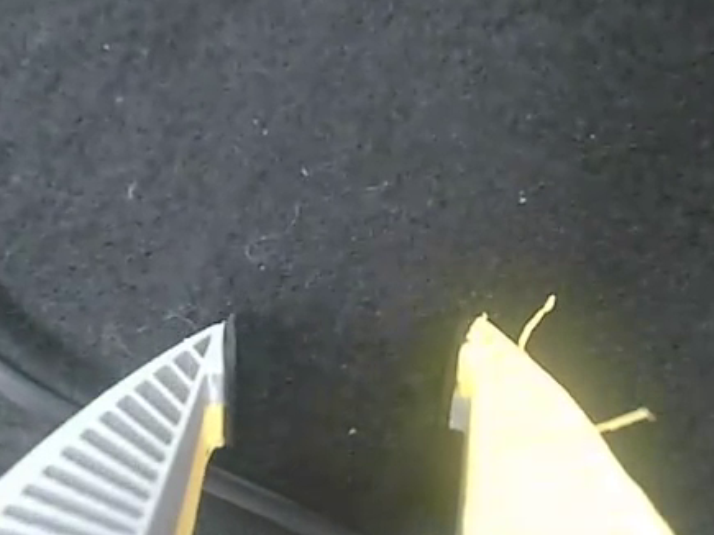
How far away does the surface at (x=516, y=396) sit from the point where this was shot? Roughly 10.2 cm from the viewpoint.
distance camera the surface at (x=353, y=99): Close to 11.9 cm.
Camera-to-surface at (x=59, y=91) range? Around 11.4 cm.
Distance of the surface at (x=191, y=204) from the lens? Estimated at 11.9 cm.
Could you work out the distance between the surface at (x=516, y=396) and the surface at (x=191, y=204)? Around 5.8 cm, point to point.
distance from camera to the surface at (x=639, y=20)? 12.3 cm.
